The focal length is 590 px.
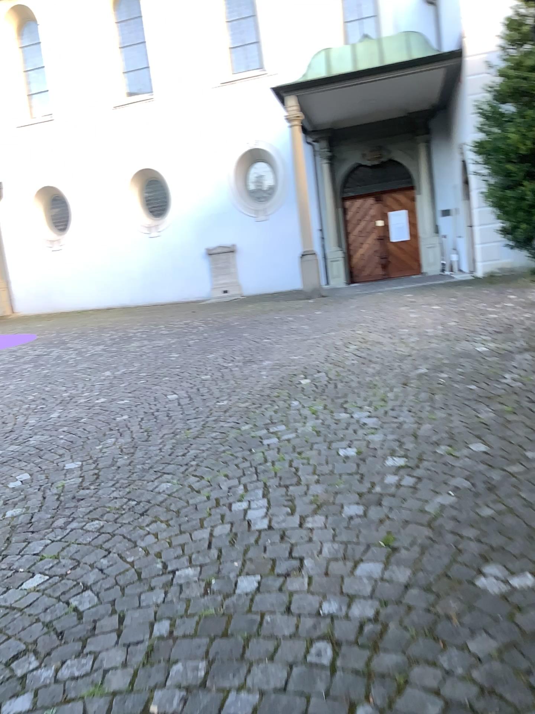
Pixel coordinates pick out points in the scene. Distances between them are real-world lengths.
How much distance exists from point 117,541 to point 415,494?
1.37 meters

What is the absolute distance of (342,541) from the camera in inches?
92.8

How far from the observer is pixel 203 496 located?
119 inches

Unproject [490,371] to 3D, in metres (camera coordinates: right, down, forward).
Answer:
(1.69, 0.16, 4.47)

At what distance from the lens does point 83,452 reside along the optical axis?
13.6ft

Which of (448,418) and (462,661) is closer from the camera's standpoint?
(462,661)

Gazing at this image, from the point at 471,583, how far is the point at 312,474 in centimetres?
118

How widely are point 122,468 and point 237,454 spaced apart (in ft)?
2.40

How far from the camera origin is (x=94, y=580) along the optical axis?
2381 mm

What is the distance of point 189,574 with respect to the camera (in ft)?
7.52

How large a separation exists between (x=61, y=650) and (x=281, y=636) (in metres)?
0.75

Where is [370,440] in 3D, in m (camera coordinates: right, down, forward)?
(0.60, 0.53, 3.43)

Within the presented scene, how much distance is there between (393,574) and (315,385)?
9.52ft

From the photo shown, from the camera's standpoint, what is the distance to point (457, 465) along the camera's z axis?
2914 mm

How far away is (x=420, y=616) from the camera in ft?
6.11

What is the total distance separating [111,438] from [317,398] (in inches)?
61.8

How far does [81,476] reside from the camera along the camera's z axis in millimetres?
3641

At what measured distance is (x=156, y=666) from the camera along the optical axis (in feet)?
5.95

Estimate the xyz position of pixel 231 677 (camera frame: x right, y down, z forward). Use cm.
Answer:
(-10, 95, 172)
